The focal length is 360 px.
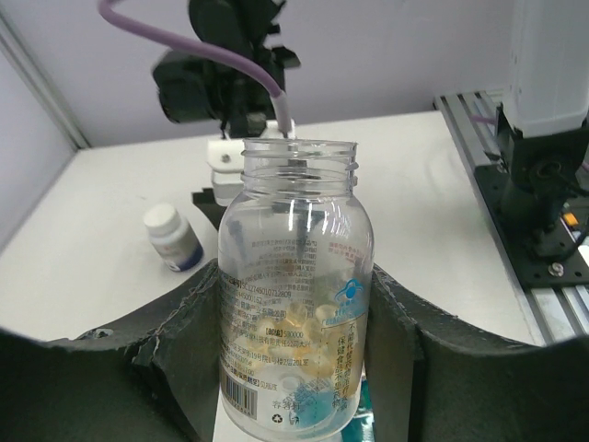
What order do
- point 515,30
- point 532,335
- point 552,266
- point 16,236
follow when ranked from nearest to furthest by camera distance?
point 515,30
point 532,335
point 552,266
point 16,236

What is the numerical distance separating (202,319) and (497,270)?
38.7cm

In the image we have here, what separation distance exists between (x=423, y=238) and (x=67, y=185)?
24.16 inches

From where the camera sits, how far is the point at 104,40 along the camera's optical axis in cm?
61.9

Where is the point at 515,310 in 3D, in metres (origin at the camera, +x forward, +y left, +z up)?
(0.362, -0.224, -0.087)

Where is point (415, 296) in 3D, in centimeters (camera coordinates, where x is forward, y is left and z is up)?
(10.2, -3.4, -2.1)

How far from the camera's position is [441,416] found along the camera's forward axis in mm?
65

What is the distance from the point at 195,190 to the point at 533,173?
454 millimetres

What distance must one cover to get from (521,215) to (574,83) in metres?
0.155

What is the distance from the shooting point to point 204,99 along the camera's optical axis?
1.095ft

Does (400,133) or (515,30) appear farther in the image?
(400,133)

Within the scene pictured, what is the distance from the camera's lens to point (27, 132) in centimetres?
65.7

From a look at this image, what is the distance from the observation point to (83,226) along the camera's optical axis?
0.560 m

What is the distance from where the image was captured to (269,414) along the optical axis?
0.110 metres

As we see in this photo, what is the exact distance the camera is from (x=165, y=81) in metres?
0.333

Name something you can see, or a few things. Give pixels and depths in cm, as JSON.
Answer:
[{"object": "bottle", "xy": [294, 277], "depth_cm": 10.2}]

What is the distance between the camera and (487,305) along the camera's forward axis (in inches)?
14.60
